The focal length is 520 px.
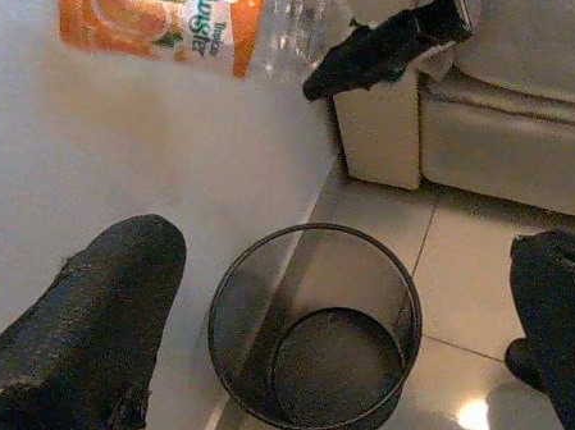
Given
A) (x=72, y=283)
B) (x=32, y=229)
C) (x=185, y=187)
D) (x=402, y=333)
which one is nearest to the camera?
(x=72, y=283)

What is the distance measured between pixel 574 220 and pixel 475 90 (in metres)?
0.309

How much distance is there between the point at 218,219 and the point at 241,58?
14.51 inches

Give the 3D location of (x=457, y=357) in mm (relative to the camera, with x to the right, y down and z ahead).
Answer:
(259, 217, 792)

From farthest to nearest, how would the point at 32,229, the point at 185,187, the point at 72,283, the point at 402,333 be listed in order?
the point at 402,333
the point at 185,187
the point at 32,229
the point at 72,283

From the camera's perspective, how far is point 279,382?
0.816m

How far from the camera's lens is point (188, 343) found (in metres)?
0.628

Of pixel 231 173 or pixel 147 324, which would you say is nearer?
pixel 147 324

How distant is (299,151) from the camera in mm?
790

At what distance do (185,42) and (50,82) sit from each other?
0.143 meters

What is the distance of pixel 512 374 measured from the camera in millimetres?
772

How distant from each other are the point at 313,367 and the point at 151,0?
0.676 metres

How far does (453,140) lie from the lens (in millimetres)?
797

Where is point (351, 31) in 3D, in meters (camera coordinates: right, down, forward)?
(0.035, -0.101, 0.285)

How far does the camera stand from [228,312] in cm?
68.8

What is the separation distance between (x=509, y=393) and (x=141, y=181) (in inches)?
24.31

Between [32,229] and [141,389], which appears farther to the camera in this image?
[32,229]

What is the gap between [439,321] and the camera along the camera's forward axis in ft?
2.676

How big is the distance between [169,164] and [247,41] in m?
0.259

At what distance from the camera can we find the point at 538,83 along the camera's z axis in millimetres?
638

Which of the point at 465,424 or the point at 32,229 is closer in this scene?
the point at 32,229

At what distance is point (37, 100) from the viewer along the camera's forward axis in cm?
34.4

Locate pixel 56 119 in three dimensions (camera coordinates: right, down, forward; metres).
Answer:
(-0.159, -0.066, 0.362)
